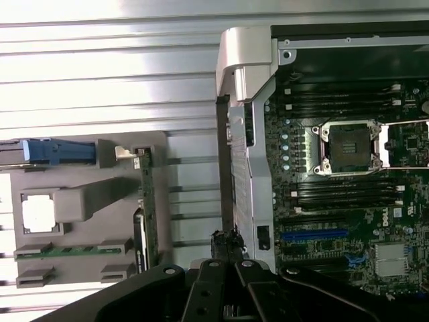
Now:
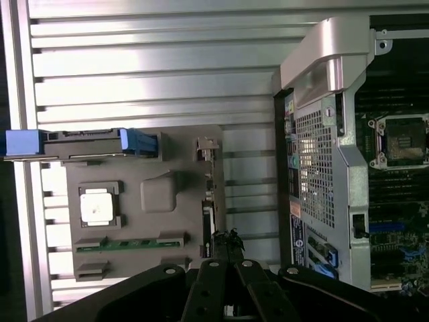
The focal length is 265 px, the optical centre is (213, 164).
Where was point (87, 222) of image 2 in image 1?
[29, 228]
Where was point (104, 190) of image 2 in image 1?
[47, 196]
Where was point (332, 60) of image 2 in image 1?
[238, 70]
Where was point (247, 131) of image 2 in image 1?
[192, 137]
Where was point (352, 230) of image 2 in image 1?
[256, 241]
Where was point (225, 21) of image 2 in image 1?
[169, 27]
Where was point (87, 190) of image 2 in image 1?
[29, 197]
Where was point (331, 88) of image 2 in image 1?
[238, 98]
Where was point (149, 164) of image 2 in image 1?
[92, 171]
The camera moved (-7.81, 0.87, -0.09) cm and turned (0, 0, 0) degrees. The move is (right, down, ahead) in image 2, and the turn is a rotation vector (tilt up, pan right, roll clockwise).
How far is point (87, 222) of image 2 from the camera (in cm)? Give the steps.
In image 1: (29, 228)
Lens distortion: small
Corrected for the turn = (29, 228) rotated by (0, 0, 0) degrees = (29, 228)
Disparity in x = 29 - 87 = -58 px
Pixels from centre = 29 - 213 = -184 px
Depth = (focal length · move right - pixels from centre · move ahead) / disparity = (265 · (-7.81) - (-184) · (-0.09)) / (-58) = (-2069.65 - 16.56) / (-58) = -2086.21 / (-58) = 36.0 cm
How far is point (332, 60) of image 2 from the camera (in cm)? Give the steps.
In image 1: (238, 70)
Lens distortion: small
Corrected for the turn = (238, 70) rotated by (0, 0, 0) degrees = (238, 70)
Disparity in x = 238 - 332 = -94 px
Pixels from centre = 238 - 213 = 25 px
Depth = (focal length · move right - pixels from centre · move ahead) / disparity = (265 · (-7.81) - 25 · (-0.09)) / (-94) = (-2069.65 - (-2.25)) / (-94) = -2067.4 / (-94) = 22.0 cm
